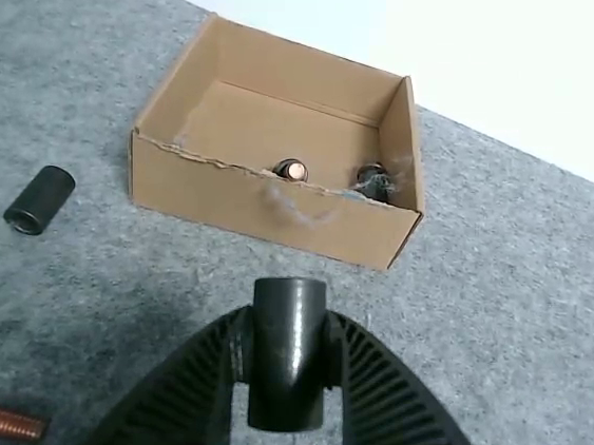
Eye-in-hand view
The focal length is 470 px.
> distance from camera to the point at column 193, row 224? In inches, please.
10.4
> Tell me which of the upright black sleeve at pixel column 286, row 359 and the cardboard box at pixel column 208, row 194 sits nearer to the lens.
upright black sleeve
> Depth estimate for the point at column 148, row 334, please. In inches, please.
8.4
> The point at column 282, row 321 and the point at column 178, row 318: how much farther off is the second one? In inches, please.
4.0
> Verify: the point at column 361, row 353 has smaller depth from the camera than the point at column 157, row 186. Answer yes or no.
Yes
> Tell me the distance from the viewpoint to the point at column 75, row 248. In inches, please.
9.2
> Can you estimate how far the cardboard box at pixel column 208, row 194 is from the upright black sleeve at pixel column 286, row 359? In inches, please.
5.7
